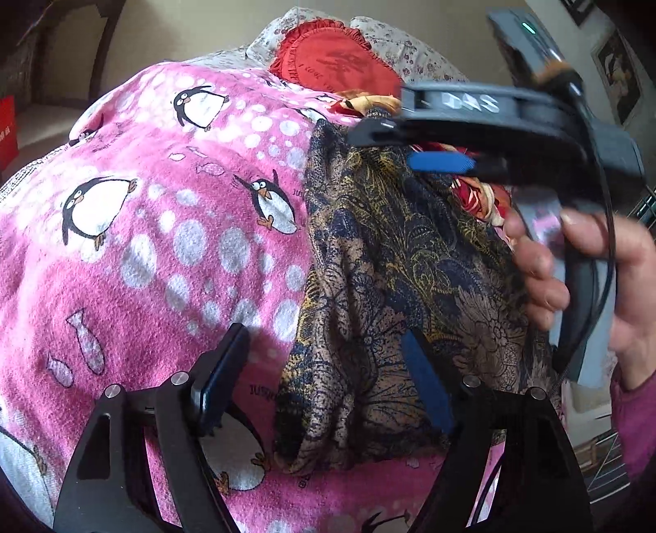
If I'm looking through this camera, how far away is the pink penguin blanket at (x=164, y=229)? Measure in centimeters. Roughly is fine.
10 centimeters.
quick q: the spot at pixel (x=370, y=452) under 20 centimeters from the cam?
Yes.
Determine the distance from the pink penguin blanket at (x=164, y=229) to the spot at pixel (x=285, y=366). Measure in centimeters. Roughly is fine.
9 centimeters.
